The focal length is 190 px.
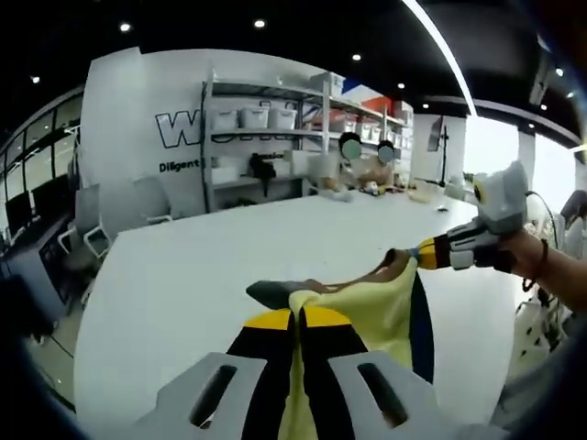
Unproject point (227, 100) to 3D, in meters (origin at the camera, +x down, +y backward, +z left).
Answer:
(-1.582, -2.102, 0.935)

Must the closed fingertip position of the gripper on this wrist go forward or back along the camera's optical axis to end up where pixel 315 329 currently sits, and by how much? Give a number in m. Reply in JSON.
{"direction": "back", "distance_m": 0.045}

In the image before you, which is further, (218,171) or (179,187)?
(179,187)

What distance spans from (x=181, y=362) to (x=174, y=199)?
7.771 ft

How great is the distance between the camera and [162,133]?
5.810 ft

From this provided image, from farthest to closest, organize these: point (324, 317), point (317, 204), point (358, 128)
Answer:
point (358, 128), point (317, 204), point (324, 317)

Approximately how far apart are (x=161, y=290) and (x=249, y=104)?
2.645 m

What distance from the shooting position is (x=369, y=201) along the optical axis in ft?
3.758

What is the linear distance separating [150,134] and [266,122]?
4.736ft

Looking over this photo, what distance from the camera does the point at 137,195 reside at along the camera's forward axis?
1.220 meters

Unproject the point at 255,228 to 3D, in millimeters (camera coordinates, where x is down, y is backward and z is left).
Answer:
(34, -741, 163)

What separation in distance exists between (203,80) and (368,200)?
2.466 meters

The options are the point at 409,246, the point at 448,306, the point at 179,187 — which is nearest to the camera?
the point at 448,306

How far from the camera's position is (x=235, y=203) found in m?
2.484

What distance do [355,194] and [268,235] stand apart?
819mm

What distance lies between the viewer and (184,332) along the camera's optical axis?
279 millimetres

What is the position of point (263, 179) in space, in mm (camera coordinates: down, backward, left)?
(-448, -2087, 373)

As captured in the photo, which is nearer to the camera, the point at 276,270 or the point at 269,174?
the point at 276,270

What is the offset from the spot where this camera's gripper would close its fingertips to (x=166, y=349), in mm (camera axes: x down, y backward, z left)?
(182, -105, 233)

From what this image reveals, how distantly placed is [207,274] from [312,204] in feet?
2.314

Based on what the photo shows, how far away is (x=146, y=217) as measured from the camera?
1.297 metres

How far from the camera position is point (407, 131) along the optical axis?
3.909m

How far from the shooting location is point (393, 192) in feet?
4.614

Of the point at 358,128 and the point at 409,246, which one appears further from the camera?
the point at 358,128

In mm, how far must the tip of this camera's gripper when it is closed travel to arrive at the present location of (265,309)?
281

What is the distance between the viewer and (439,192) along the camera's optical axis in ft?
4.749

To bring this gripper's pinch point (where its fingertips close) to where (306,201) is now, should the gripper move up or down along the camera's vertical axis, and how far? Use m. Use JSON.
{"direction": "up", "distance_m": 0.157}
